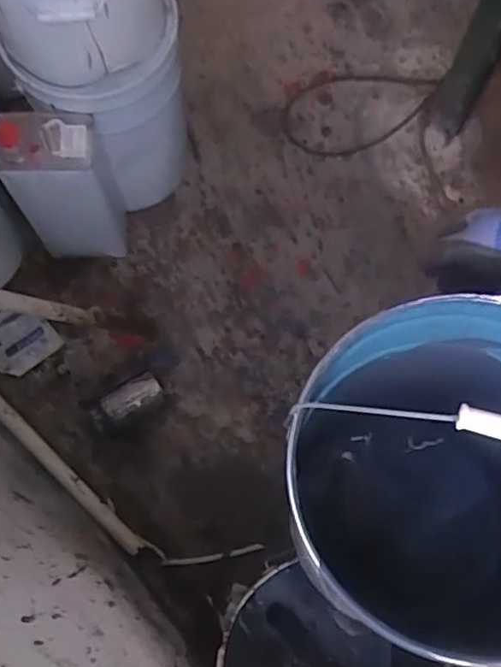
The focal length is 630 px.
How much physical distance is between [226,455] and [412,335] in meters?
0.67

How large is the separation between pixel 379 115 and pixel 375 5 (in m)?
0.32

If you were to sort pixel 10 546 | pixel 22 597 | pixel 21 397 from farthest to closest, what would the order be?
pixel 21 397 → pixel 10 546 → pixel 22 597

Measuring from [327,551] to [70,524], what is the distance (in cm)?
47.5

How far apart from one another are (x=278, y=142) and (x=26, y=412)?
2.548 feet

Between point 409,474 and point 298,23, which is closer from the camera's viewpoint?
point 409,474

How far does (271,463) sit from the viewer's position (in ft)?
3.88

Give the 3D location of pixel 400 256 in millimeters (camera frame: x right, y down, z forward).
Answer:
(316, -156, 1356)

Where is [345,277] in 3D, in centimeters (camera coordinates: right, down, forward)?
(20.2, -11.4, 135.8)

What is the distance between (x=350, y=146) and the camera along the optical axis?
140.4 centimetres

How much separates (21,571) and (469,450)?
1.838ft

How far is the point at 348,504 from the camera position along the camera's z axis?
2.671ft

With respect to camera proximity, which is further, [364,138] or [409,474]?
[364,138]

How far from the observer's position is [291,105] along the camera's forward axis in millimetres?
1447

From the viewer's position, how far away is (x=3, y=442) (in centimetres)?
109.7

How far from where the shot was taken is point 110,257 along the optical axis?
1.34m

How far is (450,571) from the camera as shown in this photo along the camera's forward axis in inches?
29.68

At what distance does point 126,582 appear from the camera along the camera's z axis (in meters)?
1.01

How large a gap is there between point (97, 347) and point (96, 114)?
1.420 ft

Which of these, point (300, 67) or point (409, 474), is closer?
point (409, 474)

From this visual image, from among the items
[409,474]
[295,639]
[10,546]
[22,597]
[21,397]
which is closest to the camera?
[22,597]

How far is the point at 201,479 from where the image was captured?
3.893 feet

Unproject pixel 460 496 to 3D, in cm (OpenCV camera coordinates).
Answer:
(26.8, 20.9, 79.0)
